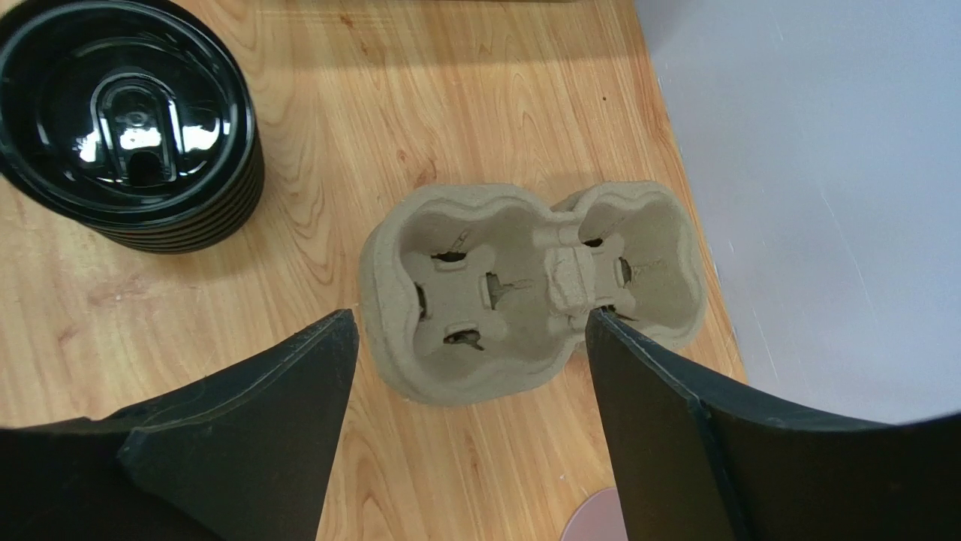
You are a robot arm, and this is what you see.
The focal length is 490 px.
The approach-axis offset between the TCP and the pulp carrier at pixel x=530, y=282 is 0.084 meters.
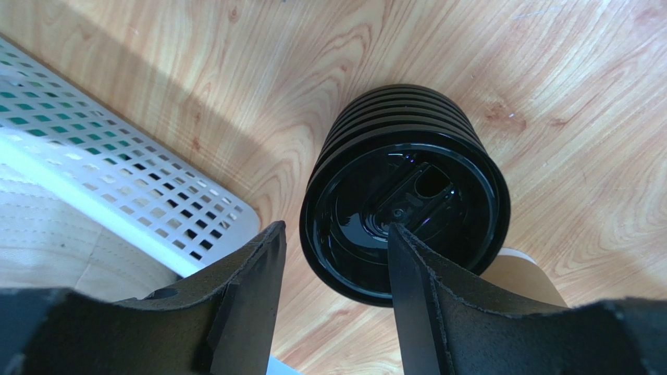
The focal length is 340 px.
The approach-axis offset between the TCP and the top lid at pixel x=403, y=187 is 0.015 meters.
